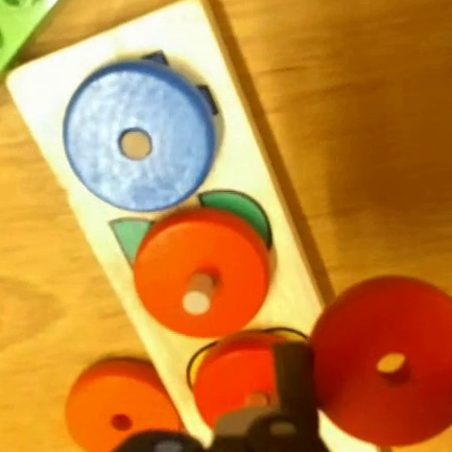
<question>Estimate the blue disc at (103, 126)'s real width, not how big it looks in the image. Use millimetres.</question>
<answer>approx. 36 mm</answer>
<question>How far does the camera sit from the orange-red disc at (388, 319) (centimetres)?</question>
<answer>approx. 15.2 cm</answer>
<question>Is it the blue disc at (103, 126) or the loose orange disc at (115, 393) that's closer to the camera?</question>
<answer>the blue disc</answer>
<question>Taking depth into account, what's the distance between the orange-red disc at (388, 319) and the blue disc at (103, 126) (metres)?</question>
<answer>approx. 0.082 m</answer>
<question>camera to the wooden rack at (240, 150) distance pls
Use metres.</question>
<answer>approx. 0.193 m</answer>
